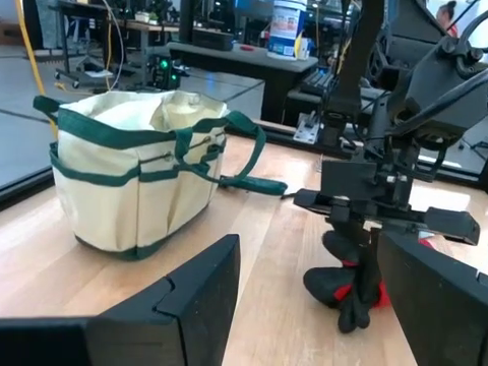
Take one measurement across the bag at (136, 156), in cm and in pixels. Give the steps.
Actual span ≈ 20.5 cm
Opposite edges: (56, 191), (240, 112)
Apparent span = √((240 − 56)² + (191 − 112)²) = 200 px
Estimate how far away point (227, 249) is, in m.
0.091
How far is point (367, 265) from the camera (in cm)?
30.6
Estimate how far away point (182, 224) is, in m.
0.381
